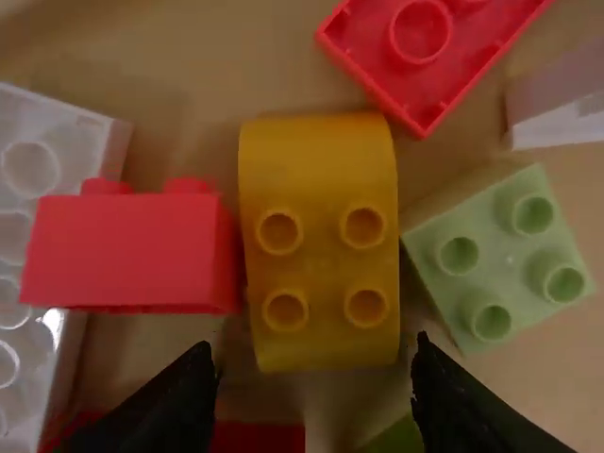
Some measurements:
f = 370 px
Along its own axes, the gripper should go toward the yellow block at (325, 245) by 3 millimeters right and 37 millimeters up.
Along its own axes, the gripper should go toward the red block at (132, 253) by 32 millimeters left and 40 millimeters up.
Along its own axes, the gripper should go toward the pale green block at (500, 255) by 39 millimeters right and 34 millimeters up.
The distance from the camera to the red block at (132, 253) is 66 millimeters.
